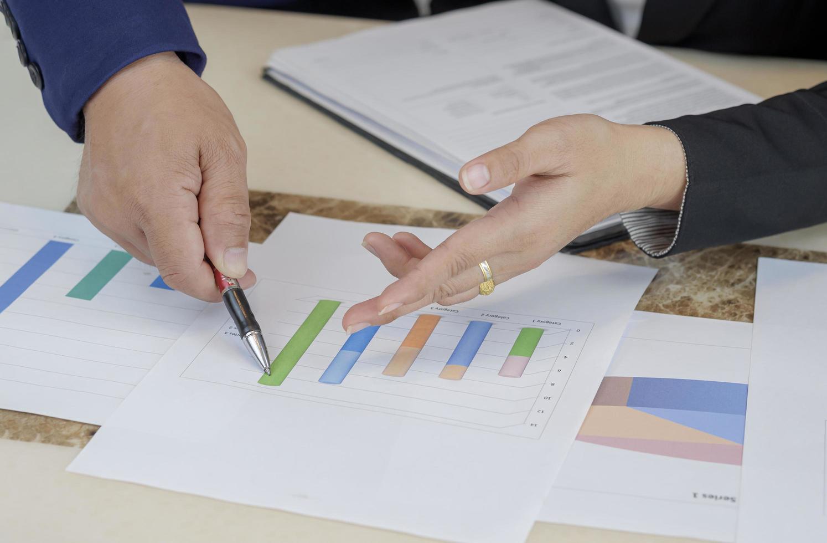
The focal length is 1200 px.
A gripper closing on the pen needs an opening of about 0.4 inches.
